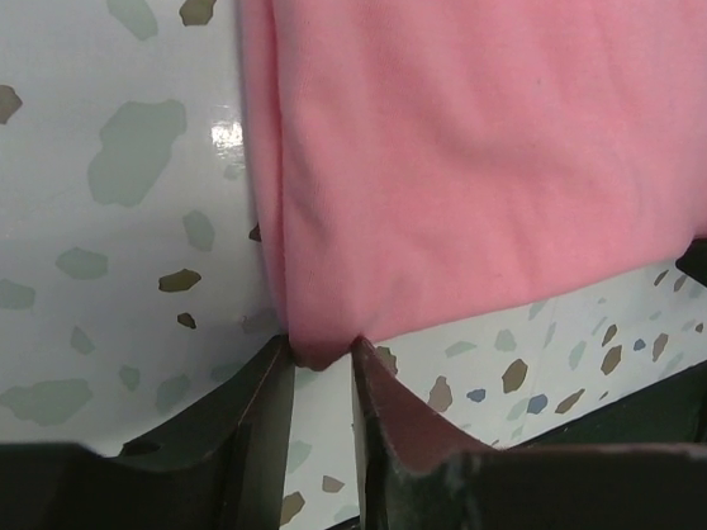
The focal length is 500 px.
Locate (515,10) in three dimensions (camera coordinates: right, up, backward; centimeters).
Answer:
(4.1, 6.5, -12.6)

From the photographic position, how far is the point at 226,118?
4.47 inches

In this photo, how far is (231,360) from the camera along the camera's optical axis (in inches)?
5.68

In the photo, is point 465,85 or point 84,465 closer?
point 84,465

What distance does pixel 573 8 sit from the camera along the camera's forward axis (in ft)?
0.439

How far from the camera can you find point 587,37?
140mm

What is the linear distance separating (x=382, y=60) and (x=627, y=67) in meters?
0.087

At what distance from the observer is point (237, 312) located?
0.453 ft

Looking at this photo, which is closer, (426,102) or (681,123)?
(426,102)

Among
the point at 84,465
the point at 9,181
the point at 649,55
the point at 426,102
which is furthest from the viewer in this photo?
the point at 649,55

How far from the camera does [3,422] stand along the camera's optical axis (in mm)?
121

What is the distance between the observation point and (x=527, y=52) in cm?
13.2

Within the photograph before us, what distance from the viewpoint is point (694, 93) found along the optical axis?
0.172 meters

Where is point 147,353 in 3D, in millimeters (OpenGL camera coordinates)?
(-55, -24, -131)

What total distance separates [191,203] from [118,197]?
16mm

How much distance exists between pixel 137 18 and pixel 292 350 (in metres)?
0.091

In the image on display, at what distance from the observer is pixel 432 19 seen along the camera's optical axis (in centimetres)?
11.7

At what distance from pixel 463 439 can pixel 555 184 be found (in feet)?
0.350

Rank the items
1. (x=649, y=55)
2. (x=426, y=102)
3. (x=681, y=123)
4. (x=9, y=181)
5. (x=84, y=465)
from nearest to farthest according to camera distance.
(x=84, y=465)
(x=9, y=181)
(x=426, y=102)
(x=649, y=55)
(x=681, y=123)

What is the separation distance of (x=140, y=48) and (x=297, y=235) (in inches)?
2.13

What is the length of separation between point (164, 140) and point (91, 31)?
0.025m

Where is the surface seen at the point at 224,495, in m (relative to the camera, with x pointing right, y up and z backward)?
(-0.019, -0.033, -0.071)

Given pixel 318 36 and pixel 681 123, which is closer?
pixel 318 36
